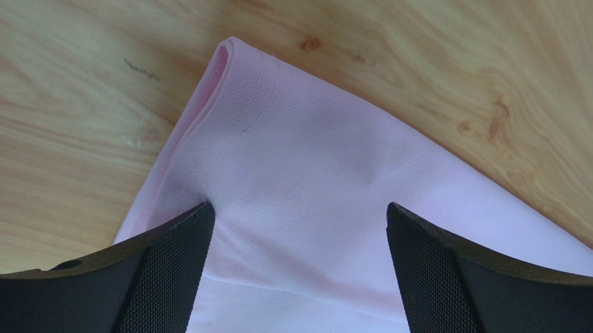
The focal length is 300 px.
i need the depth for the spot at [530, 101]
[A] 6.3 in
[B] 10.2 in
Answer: [A] 6.3 in
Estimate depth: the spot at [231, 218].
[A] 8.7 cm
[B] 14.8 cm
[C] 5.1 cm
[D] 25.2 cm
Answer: [B] 14.8 cm
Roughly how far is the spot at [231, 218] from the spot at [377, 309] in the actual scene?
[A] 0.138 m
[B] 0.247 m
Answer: [A] 0.138 m
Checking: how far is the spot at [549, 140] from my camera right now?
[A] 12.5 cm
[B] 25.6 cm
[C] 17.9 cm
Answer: [C] 17.9 cm
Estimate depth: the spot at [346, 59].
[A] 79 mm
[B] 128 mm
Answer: [B] 128 mm
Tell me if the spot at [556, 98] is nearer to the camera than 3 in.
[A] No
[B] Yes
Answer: [A] No
